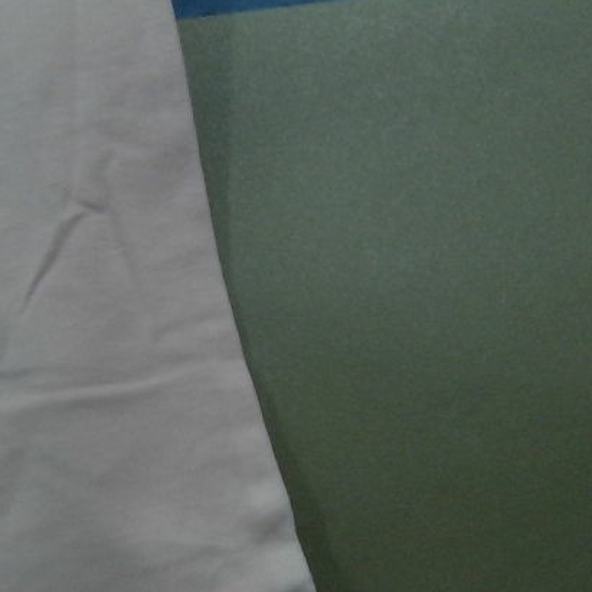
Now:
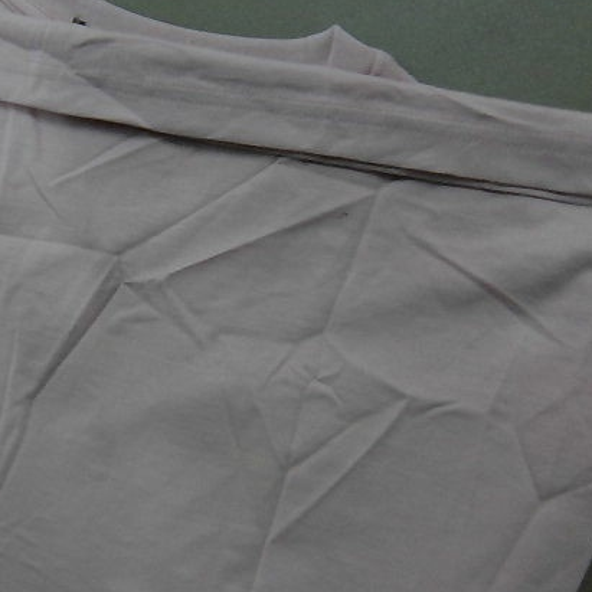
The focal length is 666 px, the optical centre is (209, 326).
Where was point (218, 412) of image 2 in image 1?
out of view
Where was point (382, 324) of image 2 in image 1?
out of view
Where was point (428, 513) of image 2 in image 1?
out of view
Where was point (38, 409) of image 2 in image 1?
out of view
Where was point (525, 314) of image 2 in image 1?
out of view
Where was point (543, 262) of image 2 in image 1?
out of view
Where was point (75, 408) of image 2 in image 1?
out of view
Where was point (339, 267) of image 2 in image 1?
out of view
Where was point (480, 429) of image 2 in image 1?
out of view
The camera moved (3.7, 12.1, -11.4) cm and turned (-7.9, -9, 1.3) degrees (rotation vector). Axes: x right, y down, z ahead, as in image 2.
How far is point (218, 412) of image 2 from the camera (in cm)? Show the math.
In image 1: out of view, so can't triangulate
Estimated depth ≈ 27.2 cm
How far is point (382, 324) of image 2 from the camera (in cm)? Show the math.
In image 1: out of view, so can't triangulate
Estimated depth ≈ 25.6 cm
